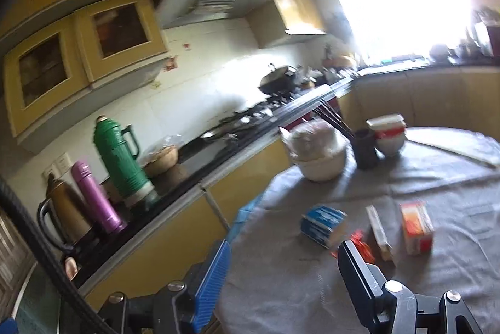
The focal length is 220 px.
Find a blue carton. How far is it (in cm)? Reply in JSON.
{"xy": [322, 222], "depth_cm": 42.7}
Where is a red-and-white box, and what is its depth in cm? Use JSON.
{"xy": [418, 227], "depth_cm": 30.1}
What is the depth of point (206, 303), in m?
0.077
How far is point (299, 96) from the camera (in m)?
1.224
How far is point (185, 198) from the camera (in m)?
0.622
